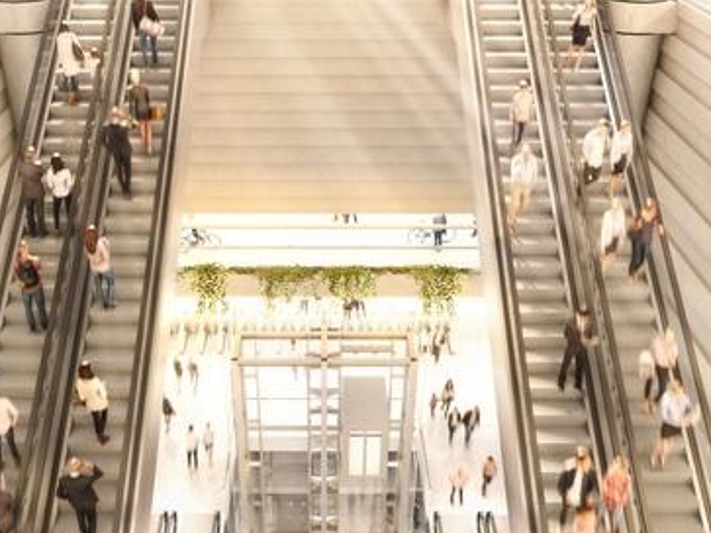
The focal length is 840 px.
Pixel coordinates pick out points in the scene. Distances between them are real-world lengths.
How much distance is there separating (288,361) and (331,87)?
199 inches

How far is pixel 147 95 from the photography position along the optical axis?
10630 millimetres

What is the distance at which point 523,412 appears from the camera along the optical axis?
8.21 m

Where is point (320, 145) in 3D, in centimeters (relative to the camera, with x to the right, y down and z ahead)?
(-68, -231, 1606)

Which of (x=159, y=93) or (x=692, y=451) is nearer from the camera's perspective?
(x=692, y=451)

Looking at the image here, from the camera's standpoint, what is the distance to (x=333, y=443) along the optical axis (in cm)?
1665

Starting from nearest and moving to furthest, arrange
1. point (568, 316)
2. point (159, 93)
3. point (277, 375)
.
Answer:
point (568, 316)
point (159, 93)
point (277, 375)

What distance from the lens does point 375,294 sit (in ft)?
59.4

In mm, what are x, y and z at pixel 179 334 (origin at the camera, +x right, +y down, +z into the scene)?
(-3908, 1500, 18535)

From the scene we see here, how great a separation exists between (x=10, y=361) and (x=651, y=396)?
6789mm

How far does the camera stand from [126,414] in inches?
333

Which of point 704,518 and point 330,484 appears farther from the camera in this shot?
point 330,484

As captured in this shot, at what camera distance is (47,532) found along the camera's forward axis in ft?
25.6

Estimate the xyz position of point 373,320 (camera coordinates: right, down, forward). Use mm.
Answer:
(388, 1189, 18401)

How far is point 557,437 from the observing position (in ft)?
28.2

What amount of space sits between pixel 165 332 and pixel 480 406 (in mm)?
9761

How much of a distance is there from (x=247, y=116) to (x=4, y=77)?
463 centimetres

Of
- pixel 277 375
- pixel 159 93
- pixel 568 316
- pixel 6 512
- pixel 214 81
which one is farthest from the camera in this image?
pixel 277 375

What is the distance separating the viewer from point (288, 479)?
16826mm

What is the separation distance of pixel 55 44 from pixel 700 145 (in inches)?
339

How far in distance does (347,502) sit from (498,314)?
854 cm

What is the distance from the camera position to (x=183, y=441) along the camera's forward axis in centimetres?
1697

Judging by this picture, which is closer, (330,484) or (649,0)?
(649,0)
